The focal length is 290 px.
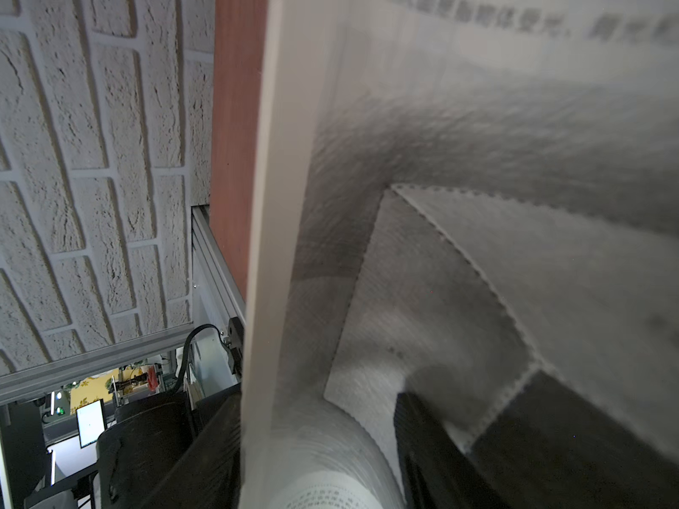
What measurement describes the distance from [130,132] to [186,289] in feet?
0.986

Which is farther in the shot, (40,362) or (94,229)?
(40,362)

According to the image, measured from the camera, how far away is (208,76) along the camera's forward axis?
1.215 ft

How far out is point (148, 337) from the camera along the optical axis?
0.584 m

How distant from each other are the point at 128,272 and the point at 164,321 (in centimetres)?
15.3

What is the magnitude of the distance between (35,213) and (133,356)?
1.131 ft

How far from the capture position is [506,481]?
0.285 ft

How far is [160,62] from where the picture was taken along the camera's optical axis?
13.23 inches

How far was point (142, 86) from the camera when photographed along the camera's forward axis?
0.339 meters

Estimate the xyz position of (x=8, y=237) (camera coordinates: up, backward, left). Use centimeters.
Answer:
(2.1, -34.6, 42.9)

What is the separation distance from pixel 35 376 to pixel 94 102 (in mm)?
480

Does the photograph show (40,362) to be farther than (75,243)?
Yes

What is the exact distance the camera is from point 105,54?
0.303 meters

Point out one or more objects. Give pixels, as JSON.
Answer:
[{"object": "lifted page", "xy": [278, 219]}]

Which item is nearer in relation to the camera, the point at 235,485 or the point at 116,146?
the point at 235,485

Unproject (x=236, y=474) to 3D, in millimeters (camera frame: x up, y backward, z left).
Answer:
(-59, -82, 30)

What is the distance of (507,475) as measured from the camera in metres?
0.087

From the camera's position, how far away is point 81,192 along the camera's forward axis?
363mm
